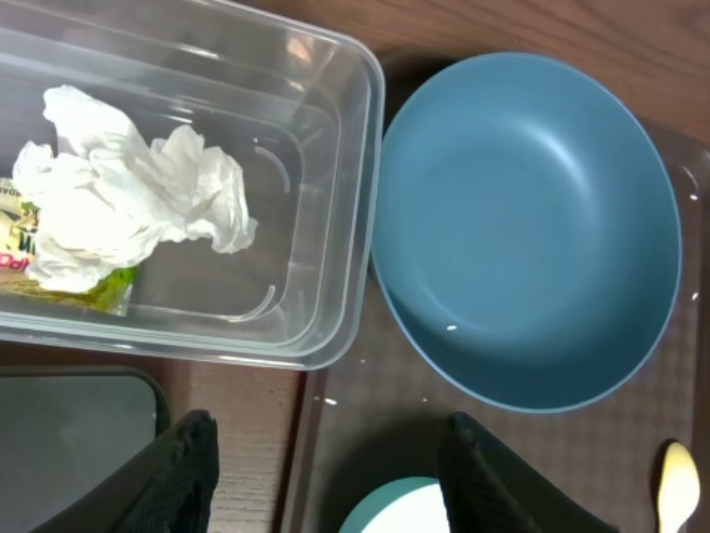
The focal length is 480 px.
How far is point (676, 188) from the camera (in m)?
0.356
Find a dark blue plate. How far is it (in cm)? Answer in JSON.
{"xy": [527, 249], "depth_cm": 31.6}
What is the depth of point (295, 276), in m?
0.276
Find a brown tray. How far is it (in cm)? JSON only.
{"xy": [379, 400], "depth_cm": 28.3}
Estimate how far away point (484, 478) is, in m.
0.071
